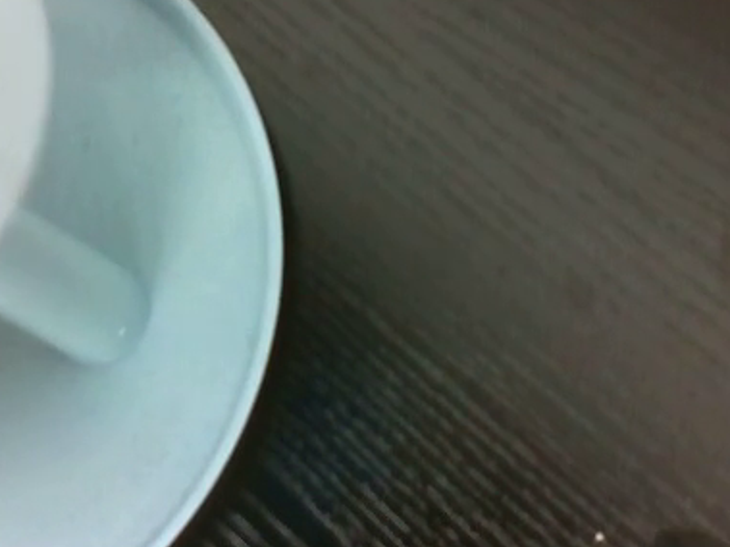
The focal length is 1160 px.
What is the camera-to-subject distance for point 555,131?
0.881 ft

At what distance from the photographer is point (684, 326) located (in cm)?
25.4

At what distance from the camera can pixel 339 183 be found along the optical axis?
0.270m

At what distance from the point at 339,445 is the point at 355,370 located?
17 mm

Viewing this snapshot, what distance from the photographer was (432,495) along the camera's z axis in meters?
0.249

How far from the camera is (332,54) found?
0.918 ft

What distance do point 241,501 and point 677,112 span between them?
0.129 meters

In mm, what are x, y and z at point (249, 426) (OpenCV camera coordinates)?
(-26, 34, 256)

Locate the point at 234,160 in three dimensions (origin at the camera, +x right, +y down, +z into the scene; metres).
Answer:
(-0.030, -0.026, 0.269)

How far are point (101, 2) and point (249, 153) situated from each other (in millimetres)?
56

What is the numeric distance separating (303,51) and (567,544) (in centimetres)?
12.8

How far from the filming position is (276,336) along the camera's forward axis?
0.859 feet

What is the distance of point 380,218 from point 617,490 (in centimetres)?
7.8

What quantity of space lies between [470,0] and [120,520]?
0.476 ft

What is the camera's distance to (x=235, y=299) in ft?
0.856

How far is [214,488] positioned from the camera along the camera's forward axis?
25.4 cm

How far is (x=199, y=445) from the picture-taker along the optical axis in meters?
0.254

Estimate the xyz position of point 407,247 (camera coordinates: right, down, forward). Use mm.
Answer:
(10, -6, 265)
